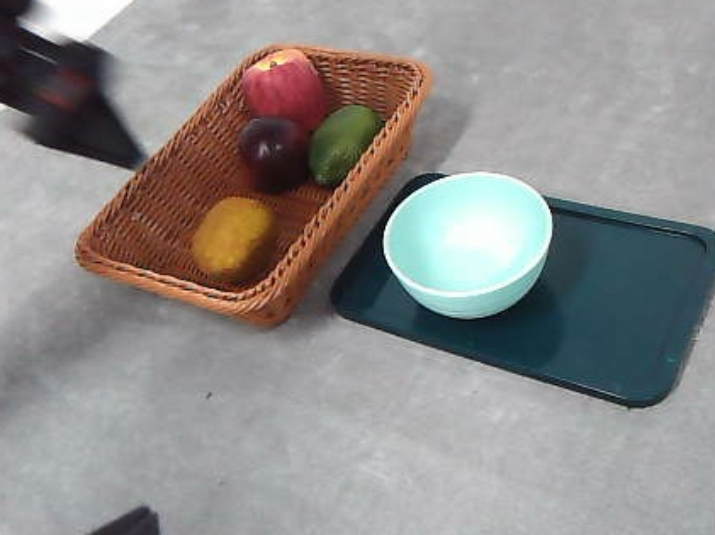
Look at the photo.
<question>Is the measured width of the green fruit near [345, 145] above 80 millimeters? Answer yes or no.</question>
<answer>no</answer>
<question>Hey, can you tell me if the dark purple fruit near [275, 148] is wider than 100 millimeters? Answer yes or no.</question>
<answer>no</answer>
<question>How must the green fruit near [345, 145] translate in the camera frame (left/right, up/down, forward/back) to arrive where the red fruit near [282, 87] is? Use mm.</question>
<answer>left 58 / up 59 / forward 36</answer>
